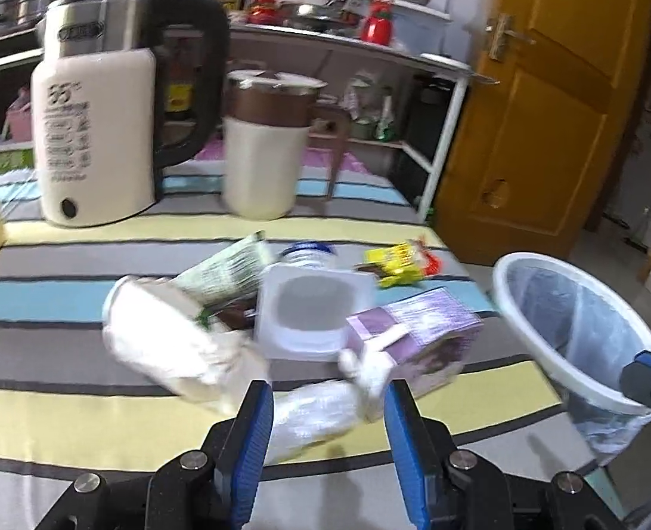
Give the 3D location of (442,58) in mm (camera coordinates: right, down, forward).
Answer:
(319, -578, 866)

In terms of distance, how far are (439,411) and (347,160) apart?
1.097 metres

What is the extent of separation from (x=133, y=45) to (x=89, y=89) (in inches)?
2.36

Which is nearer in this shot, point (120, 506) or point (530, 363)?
point (120, 506)

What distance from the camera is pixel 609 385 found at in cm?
33.3

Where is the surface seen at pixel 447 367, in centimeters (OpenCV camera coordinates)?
(7.1, 5.9, 19.8)

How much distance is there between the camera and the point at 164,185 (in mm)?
388

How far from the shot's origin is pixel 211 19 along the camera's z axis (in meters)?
0.260

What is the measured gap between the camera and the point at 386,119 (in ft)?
4.015

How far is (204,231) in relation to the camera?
1.049ft

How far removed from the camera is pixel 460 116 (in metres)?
1.137

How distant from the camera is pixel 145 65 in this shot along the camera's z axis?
0.262 m

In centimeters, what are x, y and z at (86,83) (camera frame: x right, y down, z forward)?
(-19.7, -15.5, 23.0)

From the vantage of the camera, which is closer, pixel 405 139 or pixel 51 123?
pixel 51 123

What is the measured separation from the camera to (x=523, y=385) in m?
0.227

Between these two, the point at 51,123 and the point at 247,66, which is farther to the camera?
the point at 247,66

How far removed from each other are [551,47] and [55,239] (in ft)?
4.760

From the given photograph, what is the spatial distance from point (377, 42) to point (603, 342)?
35.10 inches

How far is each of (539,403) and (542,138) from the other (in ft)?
4.263

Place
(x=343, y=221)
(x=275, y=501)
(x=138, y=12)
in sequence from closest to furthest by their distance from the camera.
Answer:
(x=275, y=501)
(x=138, y=12)
(x=343, y=221)

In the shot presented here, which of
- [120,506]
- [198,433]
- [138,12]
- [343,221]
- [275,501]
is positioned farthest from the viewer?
[343,221]

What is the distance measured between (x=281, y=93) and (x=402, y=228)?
0.196 meters

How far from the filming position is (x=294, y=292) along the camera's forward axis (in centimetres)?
20.0
